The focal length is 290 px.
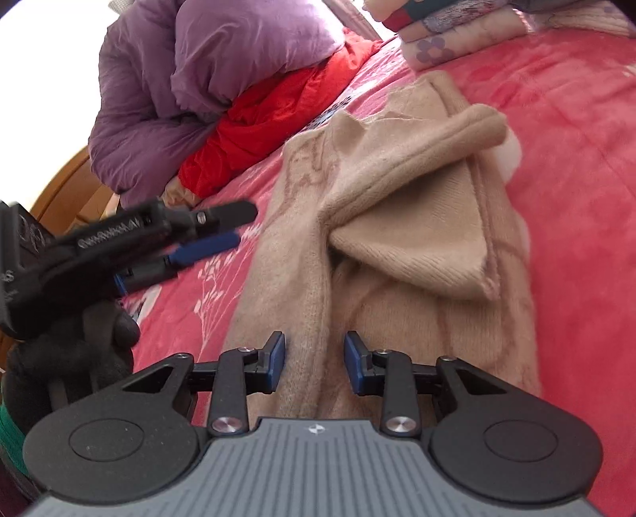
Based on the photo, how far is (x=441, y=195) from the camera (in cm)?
14.7

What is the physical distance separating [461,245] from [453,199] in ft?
0.119

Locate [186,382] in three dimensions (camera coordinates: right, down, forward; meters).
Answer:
(-0.036, 0.032, 0.073)

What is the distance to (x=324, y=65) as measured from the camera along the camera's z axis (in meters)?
0.559

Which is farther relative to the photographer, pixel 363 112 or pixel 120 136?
pixel 120 136

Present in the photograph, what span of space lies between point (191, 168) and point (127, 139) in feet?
0.794

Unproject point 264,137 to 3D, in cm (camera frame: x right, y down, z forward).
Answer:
(-9.8, -26.0, 54.4)

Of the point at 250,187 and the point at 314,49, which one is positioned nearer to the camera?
the point at 250,187

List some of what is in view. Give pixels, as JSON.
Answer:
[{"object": "pink bedspread", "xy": [564, 131]}]

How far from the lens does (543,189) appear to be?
5.19 inches

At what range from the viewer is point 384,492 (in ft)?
0.124

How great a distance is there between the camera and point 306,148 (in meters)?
0.314

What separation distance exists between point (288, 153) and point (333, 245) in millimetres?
192

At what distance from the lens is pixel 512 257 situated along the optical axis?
11.4cm

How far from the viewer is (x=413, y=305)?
0.442 ft

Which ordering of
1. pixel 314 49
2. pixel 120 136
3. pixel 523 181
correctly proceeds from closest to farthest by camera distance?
pixel 523 181 < pixel 314 49 < pixel 120 136

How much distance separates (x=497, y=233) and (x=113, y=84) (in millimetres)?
929

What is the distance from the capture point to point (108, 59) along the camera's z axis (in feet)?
1.716
